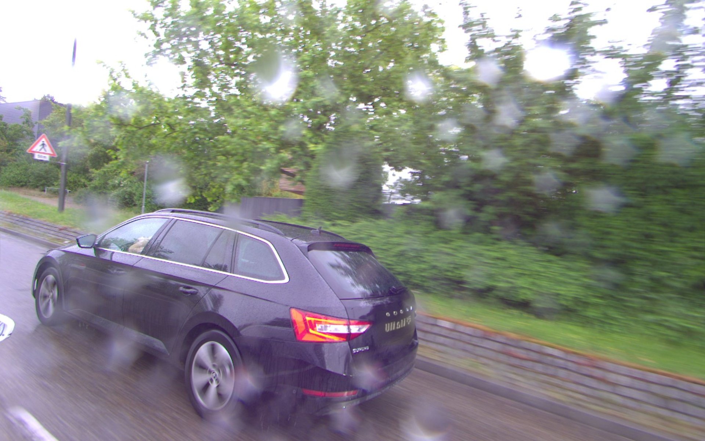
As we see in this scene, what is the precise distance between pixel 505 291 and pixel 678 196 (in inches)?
103

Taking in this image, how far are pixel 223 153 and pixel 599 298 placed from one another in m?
10.6

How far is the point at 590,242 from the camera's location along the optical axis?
5606 millimetres

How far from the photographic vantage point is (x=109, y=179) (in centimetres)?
3049

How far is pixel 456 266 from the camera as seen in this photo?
6253 mm

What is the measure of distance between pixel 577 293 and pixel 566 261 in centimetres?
102

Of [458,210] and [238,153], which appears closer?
[458,210]

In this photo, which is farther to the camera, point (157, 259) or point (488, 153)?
point (488, 153)

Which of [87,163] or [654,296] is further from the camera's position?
[87,163]

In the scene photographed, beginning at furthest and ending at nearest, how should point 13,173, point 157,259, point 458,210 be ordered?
point 13,173 > point 458,210 > point 157,259

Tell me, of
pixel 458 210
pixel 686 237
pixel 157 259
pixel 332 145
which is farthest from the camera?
pixel 332 145

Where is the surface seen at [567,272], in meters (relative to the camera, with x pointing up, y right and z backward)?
(-0.65, 3.36, -5.72)

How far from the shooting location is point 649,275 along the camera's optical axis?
529cm

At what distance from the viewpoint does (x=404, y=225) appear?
795cm

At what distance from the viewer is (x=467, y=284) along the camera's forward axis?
6.52m

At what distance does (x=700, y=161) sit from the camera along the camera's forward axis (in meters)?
4.91

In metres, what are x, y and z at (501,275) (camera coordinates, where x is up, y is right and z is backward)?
(-0.71, 2.42, -5.94)

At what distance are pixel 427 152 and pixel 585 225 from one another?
326 centimetres

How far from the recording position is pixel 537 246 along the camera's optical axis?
6903mm

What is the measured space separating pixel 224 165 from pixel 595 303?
9794 millimetres

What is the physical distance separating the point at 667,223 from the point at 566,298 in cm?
173

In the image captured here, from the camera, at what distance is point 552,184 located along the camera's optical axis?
252 inches

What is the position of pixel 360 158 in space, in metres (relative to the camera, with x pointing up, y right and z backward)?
(1.74, 0.15, -9.06)
